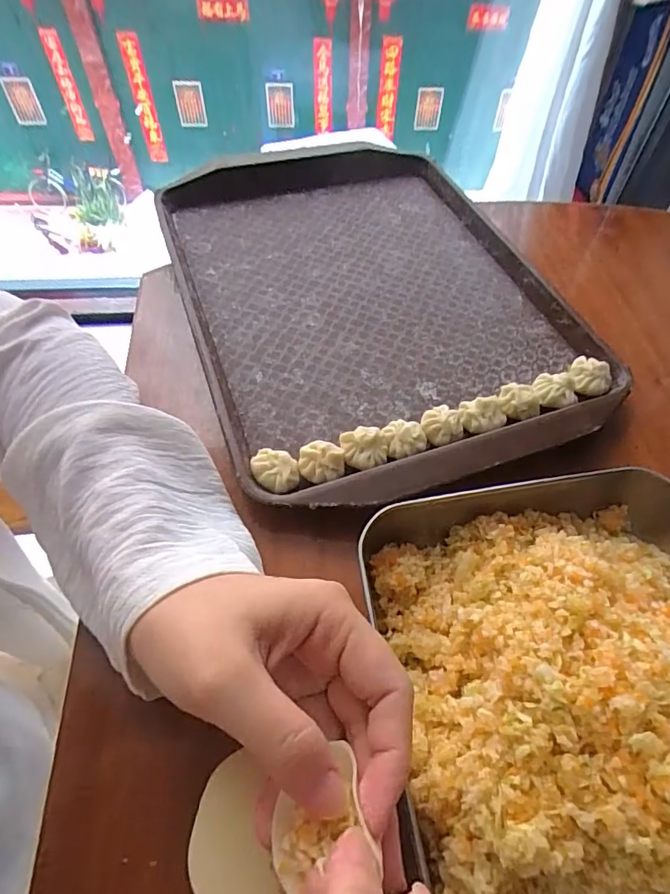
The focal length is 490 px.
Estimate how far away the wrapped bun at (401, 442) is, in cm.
33.7
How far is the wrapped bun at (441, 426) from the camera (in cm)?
34.5
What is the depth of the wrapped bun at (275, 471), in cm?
31.7
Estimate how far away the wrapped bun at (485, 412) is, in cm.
35.4
